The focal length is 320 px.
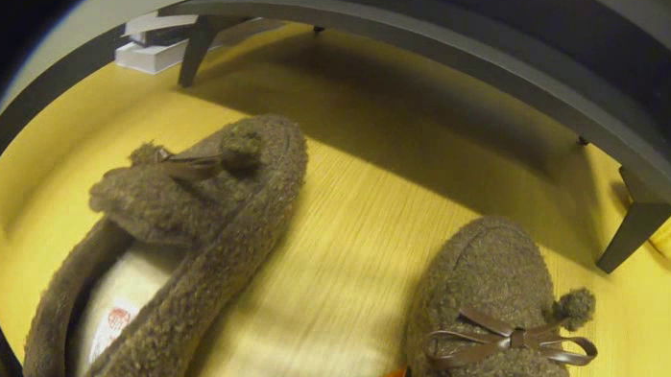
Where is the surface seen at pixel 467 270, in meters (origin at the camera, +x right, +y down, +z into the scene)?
(0.062, 0.044, 0.131)

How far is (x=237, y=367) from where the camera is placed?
12.4 centimetres

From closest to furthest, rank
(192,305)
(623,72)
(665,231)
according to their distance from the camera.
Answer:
(192,305), (665,231), (623,72)

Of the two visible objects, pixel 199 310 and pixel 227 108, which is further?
pixel 227 108

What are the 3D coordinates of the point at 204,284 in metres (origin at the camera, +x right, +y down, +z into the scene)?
(-0.053, 0.038, 0.107)

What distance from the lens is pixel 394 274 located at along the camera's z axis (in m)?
0.170

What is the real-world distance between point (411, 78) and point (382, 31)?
21.6 cm

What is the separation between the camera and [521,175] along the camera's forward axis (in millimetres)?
259

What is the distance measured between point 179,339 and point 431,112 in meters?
0.301

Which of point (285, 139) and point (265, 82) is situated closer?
point (285, 139)

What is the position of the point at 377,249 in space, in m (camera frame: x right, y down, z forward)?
(0.025, 0.042, 0.181)

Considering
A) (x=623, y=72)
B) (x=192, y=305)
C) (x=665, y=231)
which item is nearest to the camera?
(x=192, y=305)

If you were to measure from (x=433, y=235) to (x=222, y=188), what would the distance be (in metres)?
0.138

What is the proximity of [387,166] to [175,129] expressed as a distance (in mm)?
183

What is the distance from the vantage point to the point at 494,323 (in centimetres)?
9.9

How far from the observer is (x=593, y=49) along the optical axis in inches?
10.35

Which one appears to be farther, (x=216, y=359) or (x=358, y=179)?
(x=358, y=179)

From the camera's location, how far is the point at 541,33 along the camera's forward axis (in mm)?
291

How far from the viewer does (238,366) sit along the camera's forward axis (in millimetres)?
124

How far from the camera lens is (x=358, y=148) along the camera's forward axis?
0.242 meters

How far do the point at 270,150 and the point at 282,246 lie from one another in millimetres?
63

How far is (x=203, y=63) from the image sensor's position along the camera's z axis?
31.3cm
